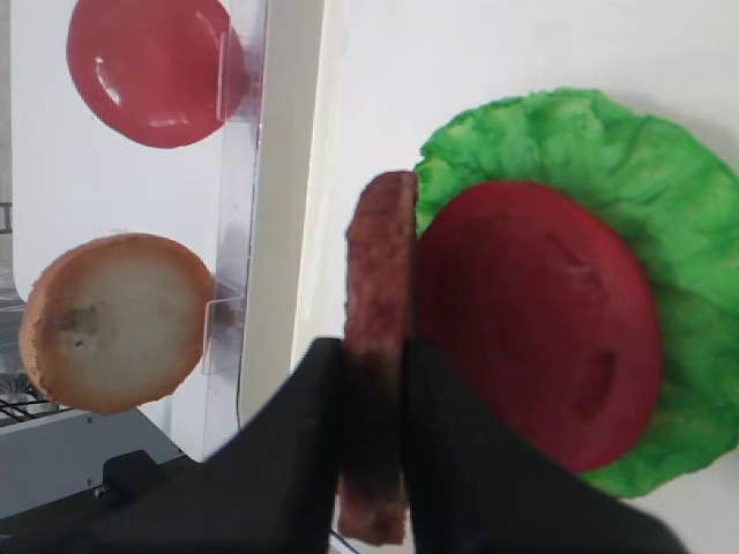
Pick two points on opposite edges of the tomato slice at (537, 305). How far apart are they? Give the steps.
True size ~ 7.8 cm
Edges: (443, 211), (650, 416)
Apparent size = sqrt((650 - 443)**2 + (416 - 211)**2) = 291 px
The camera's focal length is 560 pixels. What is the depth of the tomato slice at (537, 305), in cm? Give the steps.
Distance from the camera = focal length * true size / apparent size = 560 * 7.8 / 291 = 15.0 cm
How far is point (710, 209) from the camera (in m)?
0.135
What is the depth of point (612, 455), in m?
0.144
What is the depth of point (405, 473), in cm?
10.8
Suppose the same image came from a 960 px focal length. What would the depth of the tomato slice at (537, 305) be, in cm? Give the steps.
Distance from the camera = focal length * true size / apparent size = 960 * 7.8 / 291 = 25.7 cm
